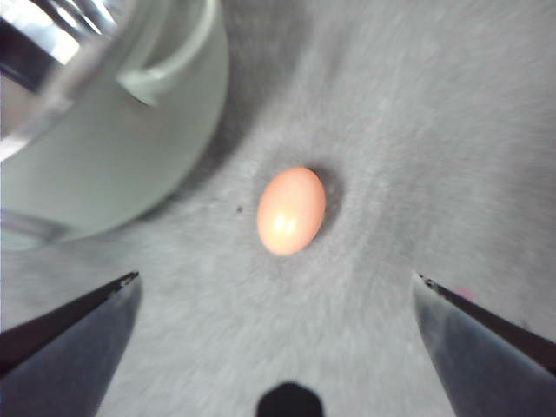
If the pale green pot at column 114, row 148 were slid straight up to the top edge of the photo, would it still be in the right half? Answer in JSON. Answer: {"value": "no"}
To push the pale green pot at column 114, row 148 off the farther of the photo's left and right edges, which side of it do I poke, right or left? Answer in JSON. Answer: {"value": "left"}
